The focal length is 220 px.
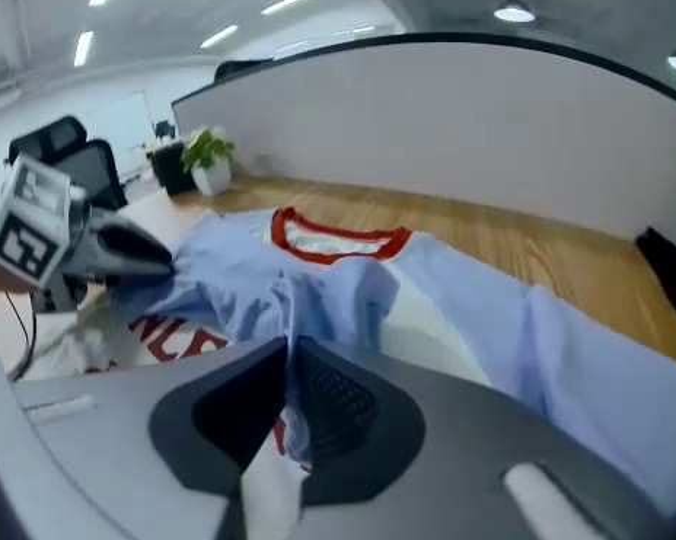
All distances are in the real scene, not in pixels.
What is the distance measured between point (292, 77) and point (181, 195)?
38.1 centimetres

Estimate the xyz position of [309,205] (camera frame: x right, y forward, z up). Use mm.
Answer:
(-45, 345, 104)

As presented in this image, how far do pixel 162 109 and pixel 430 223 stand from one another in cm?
600.5

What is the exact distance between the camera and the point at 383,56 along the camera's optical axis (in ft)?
0.76

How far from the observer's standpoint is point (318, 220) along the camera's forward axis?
0.31 meters

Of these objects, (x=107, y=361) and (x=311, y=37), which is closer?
(x=107, y=361)

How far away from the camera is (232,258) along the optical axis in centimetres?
23.8

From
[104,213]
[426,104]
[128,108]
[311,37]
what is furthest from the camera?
[311,37]

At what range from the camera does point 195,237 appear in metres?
0.27

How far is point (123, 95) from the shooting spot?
7.471 ft

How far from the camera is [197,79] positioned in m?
3.40

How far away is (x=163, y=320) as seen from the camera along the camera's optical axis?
0.18 metres

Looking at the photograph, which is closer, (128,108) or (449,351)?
(449,351)

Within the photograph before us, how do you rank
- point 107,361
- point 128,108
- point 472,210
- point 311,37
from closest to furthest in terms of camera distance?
point 107,361 → point 472,210 → point 128,108 → point 311,37

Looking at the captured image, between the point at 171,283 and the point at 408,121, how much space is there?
0.40 meters

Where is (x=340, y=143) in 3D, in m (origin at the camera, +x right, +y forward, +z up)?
(0.010, 0.356, 0.226)

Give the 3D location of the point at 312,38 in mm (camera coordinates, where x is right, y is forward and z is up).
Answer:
(-303, 3009, 4694)

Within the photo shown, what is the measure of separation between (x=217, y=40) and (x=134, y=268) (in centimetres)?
643.5

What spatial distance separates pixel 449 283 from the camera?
0.675 ft

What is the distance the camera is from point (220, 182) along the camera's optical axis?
0.41 metres

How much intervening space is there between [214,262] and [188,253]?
53mm

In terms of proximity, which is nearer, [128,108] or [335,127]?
[335,127]

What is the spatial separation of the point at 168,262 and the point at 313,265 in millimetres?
184
